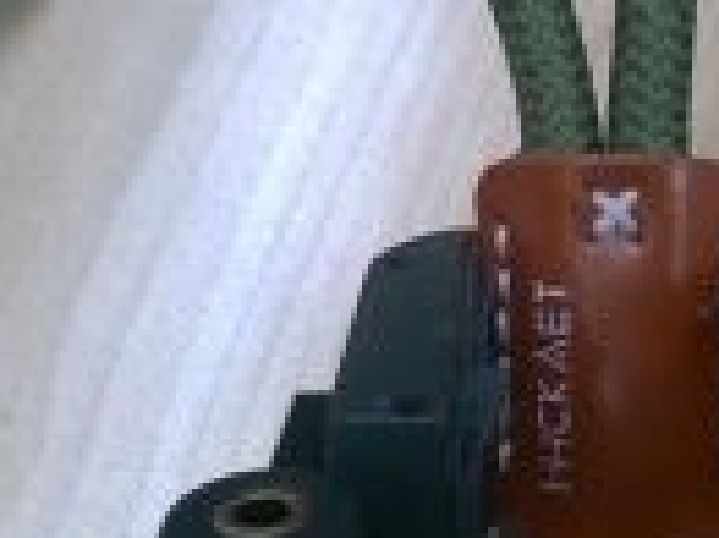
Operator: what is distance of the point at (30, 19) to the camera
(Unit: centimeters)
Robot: 24.5
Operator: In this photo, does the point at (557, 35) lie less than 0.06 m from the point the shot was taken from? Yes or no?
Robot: no
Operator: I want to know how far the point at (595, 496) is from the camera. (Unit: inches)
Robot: 3.8
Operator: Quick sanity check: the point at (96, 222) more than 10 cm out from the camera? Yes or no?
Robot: yes
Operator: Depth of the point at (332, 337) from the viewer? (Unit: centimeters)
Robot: 22.5
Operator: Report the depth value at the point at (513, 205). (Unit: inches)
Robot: 3.8
